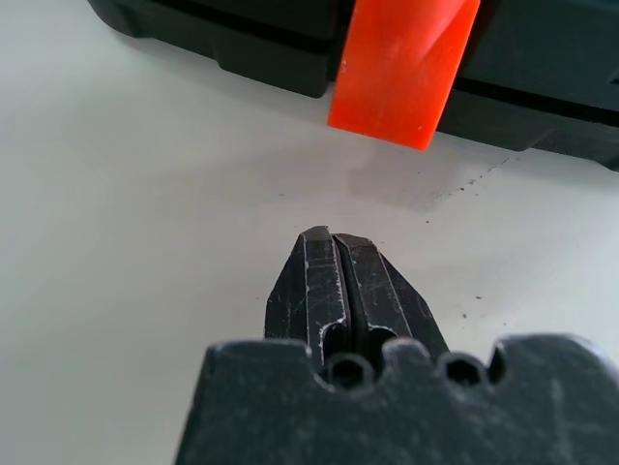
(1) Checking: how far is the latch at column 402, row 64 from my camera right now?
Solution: 9.0 cm
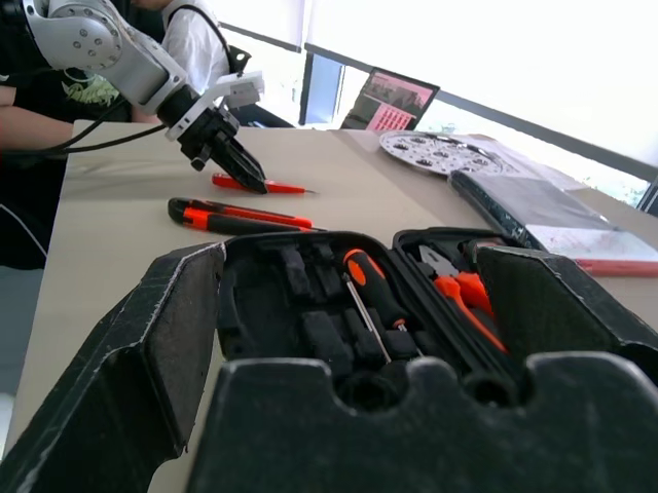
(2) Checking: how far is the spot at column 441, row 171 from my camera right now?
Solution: 62.0 cm
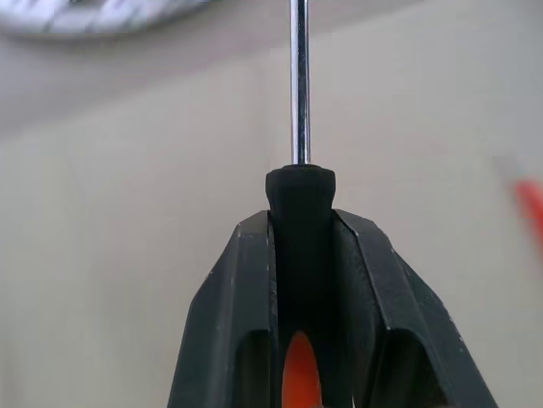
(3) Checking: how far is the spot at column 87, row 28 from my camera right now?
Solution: 21.8 cm
